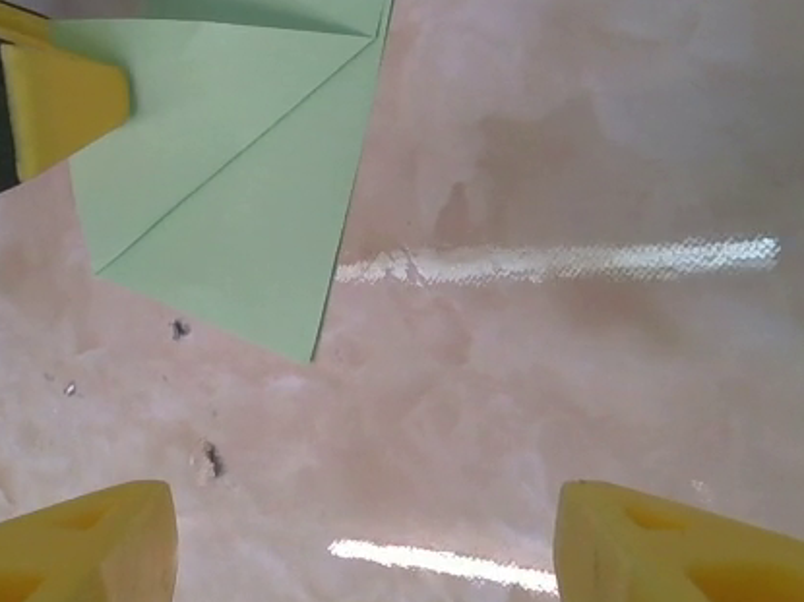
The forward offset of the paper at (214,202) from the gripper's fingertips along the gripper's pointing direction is 14.5 cm.
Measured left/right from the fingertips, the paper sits 4.5 cm left.
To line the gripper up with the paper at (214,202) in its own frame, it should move 4.5 cm left and 2.2 cm down.
